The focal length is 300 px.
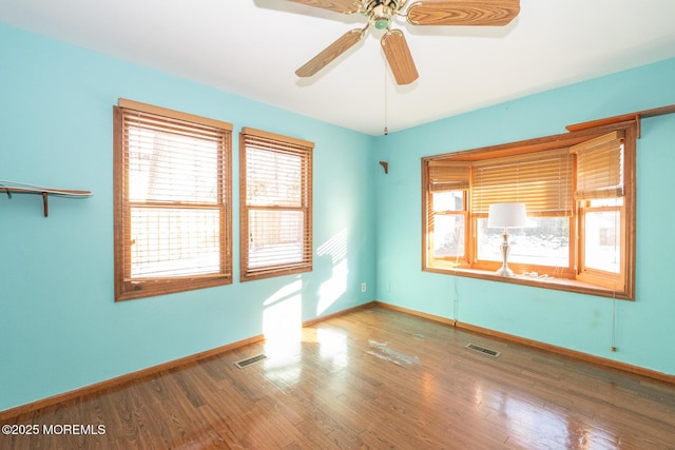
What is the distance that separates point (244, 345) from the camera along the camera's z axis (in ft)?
10.3

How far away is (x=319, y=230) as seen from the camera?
3.89 metres

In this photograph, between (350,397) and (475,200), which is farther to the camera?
(475,200)

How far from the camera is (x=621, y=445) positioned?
1765mm

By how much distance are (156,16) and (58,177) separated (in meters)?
1.36

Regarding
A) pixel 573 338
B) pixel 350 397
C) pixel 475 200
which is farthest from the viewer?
pixel 475 200

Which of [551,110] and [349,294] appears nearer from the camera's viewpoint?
[551,110]

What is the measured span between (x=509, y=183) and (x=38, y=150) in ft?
14.5

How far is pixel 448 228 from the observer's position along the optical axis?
159 inches

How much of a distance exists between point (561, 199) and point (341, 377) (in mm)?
2929

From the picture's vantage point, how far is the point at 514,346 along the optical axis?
10.3ft

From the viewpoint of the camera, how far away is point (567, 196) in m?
3.16

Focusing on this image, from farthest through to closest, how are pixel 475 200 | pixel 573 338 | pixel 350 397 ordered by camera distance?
pixel 475 200
pixel 573 338
pixel 350 397

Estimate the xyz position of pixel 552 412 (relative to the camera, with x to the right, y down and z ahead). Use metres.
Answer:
(1.49, 1.30, 2.06)

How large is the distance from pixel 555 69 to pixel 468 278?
229 cm

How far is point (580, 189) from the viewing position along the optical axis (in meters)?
3.03

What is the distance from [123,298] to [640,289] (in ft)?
14.3

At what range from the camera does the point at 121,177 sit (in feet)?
7.93

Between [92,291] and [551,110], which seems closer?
[92,291]

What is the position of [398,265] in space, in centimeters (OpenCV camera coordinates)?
(89, 59, 435)

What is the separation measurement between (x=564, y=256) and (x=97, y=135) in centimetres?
458

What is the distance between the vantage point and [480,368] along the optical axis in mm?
2674

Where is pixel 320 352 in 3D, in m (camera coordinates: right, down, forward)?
(-0.18, 1.28, 2.99)
